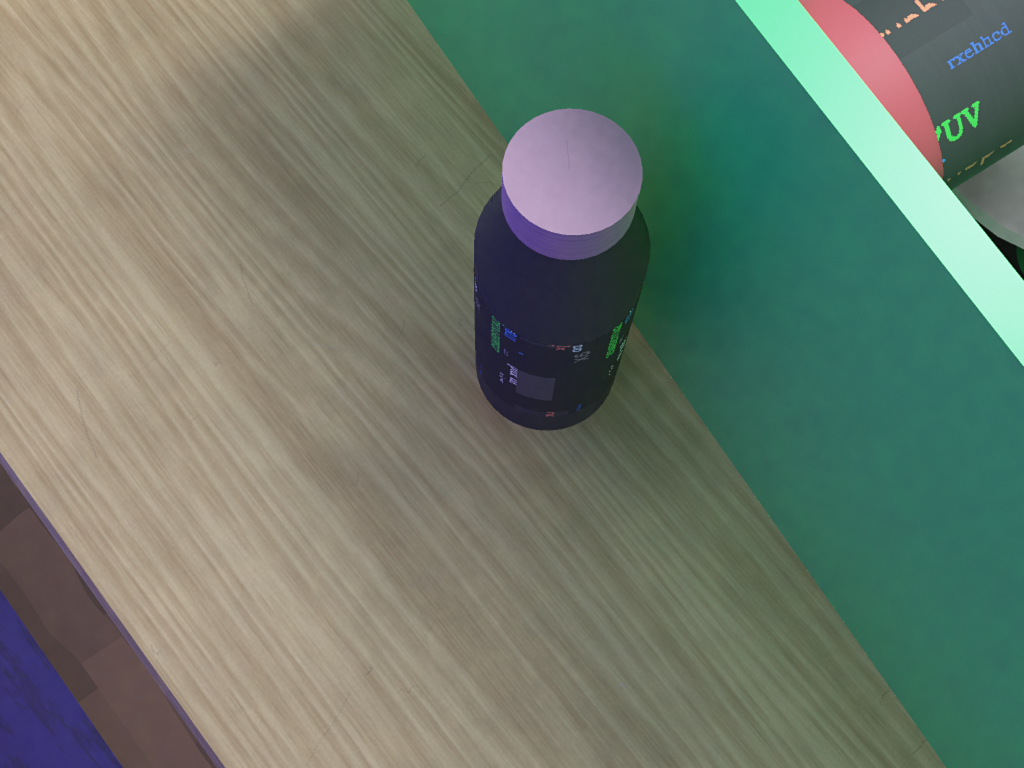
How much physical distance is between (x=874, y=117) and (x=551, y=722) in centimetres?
20.1

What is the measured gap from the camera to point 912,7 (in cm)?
28.9

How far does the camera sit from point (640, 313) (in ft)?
1.299

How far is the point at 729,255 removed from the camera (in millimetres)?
312

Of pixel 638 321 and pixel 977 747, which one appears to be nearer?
pixel 977 747

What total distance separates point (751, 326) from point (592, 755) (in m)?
0.130

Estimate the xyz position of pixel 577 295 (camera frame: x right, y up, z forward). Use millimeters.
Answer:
(15, 20, 304)

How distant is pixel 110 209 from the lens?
0.415 m

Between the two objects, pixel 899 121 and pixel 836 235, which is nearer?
pixel 836 235

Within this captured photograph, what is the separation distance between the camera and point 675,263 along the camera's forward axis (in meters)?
0.347

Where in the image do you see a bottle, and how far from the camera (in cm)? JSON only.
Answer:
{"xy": [559, 269], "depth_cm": 29.6}

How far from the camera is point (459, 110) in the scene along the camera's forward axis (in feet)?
1.406

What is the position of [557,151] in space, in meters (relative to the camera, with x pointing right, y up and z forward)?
(0.010, 0.050, 0.284)

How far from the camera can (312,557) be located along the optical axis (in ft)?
1.254

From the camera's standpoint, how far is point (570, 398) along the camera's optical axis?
367 millimetres

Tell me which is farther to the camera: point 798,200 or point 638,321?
point 638,321

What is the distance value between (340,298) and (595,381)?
0.092m

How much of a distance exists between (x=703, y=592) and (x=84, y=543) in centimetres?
17.9
